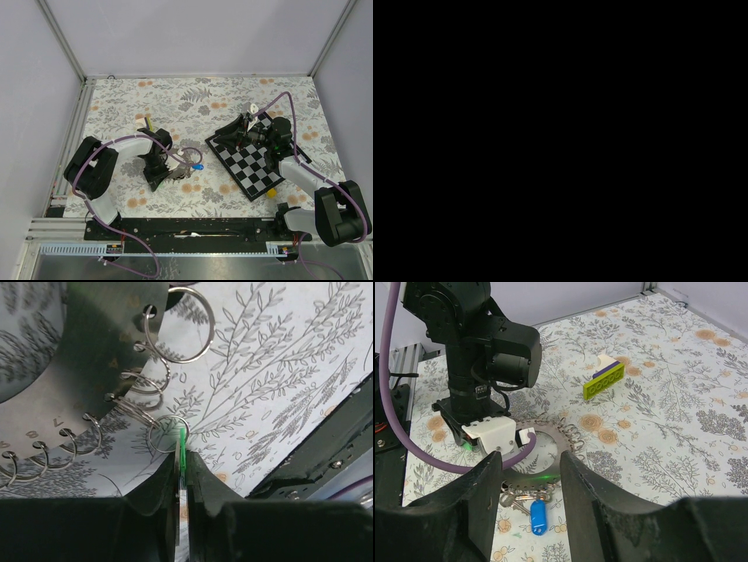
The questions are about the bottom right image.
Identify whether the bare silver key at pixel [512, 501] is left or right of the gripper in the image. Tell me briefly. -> Left, I think.
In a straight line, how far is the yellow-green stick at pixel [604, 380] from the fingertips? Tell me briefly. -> Something like 0.365 meters.
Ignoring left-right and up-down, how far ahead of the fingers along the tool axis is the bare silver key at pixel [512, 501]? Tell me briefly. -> 0.069 meters from the fingertips.
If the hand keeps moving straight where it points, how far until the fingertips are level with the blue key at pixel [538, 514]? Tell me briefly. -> I'd say 0.042 meters.
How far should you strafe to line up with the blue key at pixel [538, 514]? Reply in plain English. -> 0.009 meters right to line up with the blue key at pixel [538, 514].
